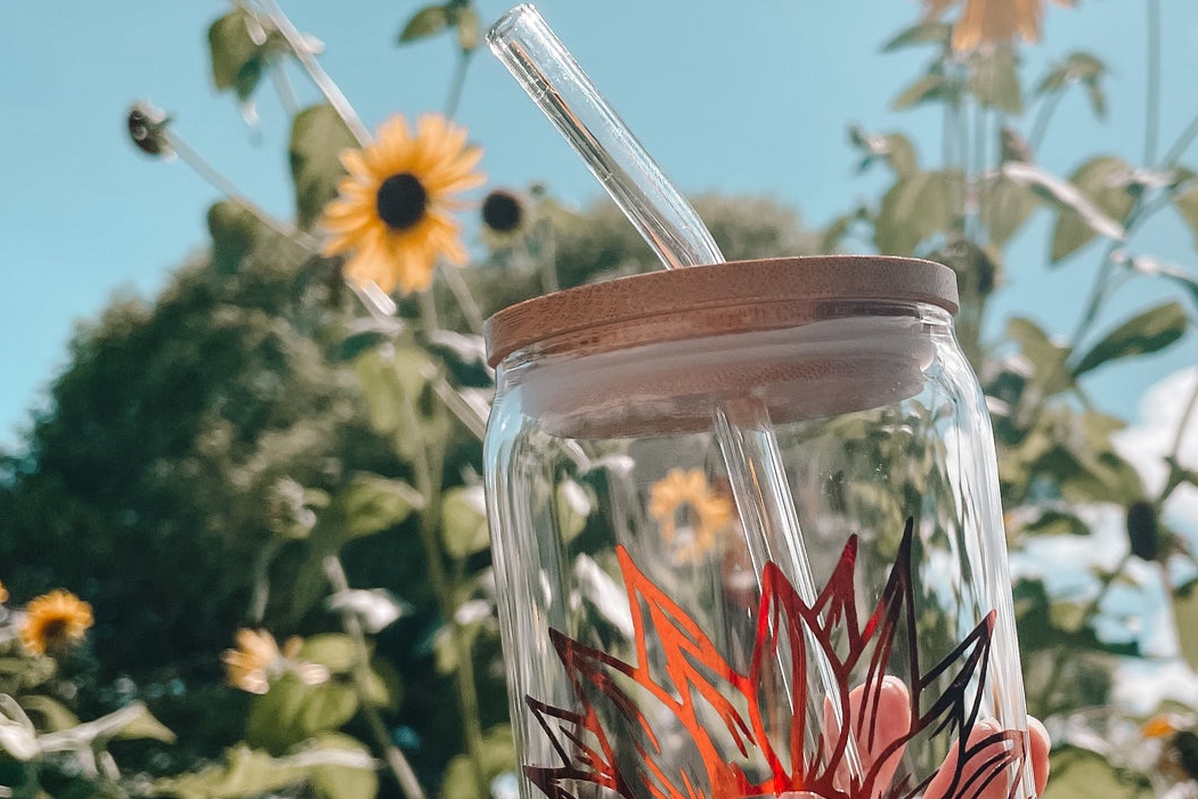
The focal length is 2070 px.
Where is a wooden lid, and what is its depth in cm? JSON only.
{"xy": [718, 300], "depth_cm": 26.1}
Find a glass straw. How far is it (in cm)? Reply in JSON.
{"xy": [732, 433], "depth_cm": 27.8}
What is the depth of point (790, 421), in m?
0.28
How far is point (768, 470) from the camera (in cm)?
27.9
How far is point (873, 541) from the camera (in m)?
0.29
